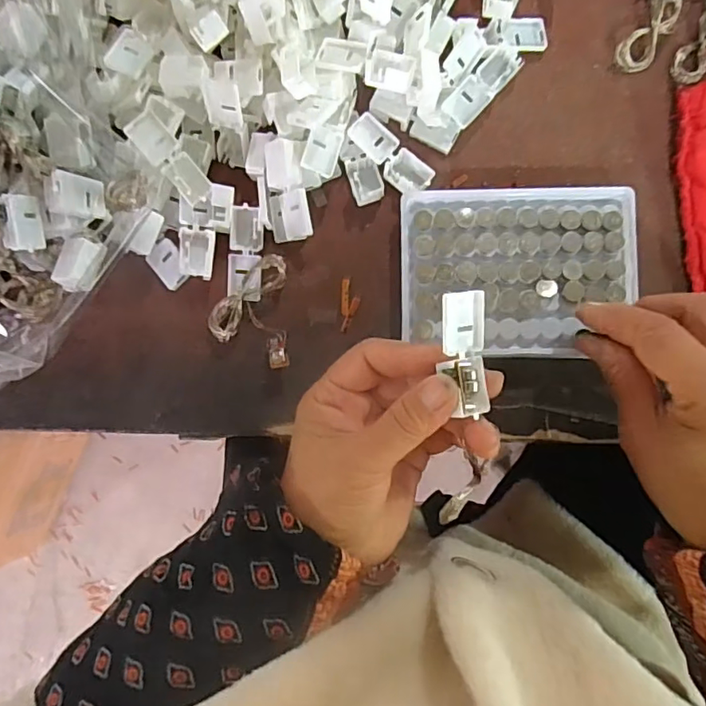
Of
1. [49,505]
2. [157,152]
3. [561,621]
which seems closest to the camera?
[561,621]

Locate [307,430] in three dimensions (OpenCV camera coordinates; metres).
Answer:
(-0.022, 0.038, 0.265)

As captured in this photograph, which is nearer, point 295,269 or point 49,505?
point 295,269

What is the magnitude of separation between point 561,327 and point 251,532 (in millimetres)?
197

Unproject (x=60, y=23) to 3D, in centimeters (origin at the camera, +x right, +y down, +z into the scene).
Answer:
(-16.3, -18.3, 30.3)

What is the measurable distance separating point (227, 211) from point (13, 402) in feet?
0.565

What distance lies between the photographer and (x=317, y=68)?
0.306 metres

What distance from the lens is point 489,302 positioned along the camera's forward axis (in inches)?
12.10

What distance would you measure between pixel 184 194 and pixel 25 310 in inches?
4.22

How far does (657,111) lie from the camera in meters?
0.326

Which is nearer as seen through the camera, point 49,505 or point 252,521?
point 252,521

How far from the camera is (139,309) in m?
0.330

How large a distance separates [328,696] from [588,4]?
39.6 centimetres

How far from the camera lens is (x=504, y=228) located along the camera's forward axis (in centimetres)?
30.9

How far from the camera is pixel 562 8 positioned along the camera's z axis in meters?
0.332

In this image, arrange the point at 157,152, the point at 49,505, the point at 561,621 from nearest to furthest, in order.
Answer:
the point at 561,621 → the point at 157,152 → the point at 49,505

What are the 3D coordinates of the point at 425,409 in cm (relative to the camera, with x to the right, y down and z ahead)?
(3.1, 2.4, 23.4)

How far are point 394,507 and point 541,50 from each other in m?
0.284

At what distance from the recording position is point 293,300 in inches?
12.95

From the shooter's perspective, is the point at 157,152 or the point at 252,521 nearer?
the point at 252,521

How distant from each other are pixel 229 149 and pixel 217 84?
42 millimetres

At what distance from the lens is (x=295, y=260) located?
0.331 metres

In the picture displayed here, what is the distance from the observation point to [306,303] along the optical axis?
328 millimetres
